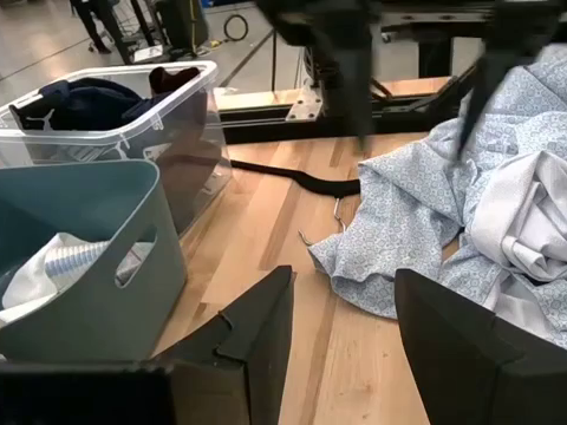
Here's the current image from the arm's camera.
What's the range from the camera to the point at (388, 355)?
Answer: approx. 31.3 centimeters
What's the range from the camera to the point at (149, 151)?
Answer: approx. 41.3 centimeters
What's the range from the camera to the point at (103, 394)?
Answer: approx. 3.7 centimeters
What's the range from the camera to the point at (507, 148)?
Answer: approx. 44.9 centimeters
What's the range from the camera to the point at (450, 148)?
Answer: approx. 46.4 centimeters
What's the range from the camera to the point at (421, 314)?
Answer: approx. 8.4 centimeters
